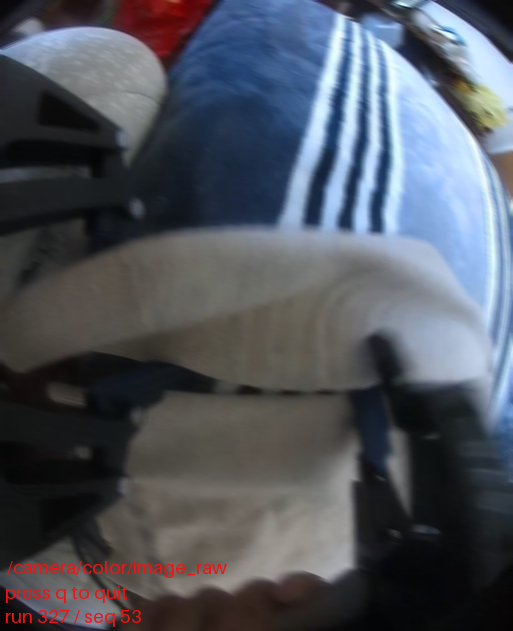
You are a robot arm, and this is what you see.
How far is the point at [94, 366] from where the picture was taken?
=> 11.5cm
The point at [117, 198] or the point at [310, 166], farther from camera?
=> The point at [310, 166]
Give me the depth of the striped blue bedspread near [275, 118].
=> 11.4cm
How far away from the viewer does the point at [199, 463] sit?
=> 12.5cm
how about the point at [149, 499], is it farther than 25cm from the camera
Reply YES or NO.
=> NO
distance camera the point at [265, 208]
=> 11.9cm
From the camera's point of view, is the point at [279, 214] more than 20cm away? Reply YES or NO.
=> NO
